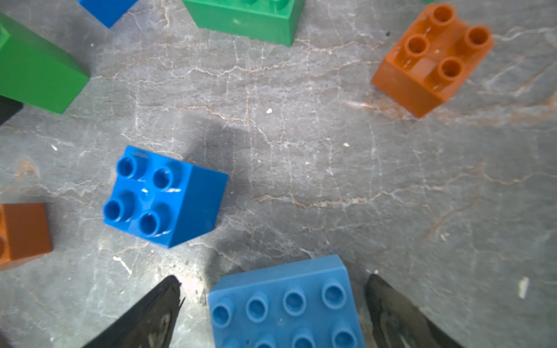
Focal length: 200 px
sideways alignment to the light blue brick located at (287,306): 5 millimetres to the right
sideways alignment to the orange square brick located at (441,47): 74 millimetres to the right
sideways alignment to the tall bright green square brick located at (264,19): 6 millimetres to the left
the light blue brick located at (287,306) z-depth: 80 millimetres
camera-to-orange square brick located at (441,47) distance: 86 millimetres
the tall bright green square brick located at (264,19) depth along approach from the fingertips: 63 millimetres
the tall bright green square brick located at (264,19) up/down from approach axis (gripper frame): 110 millimetres up
